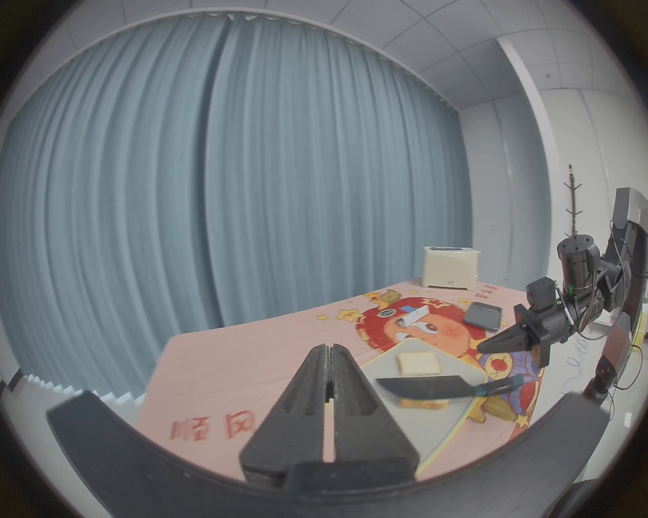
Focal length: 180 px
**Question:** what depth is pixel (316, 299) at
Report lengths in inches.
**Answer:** 44.1

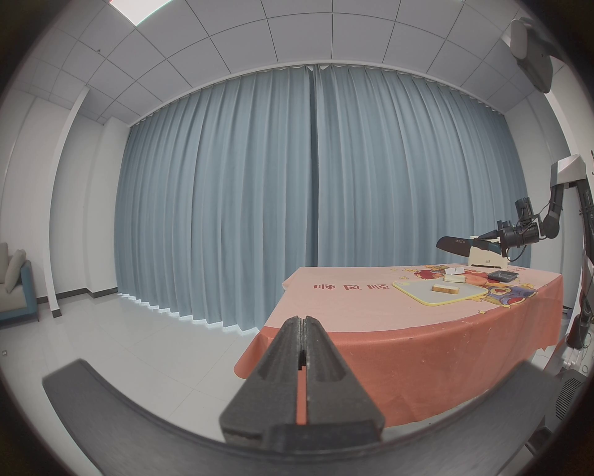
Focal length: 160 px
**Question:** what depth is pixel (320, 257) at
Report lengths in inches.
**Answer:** 48.3

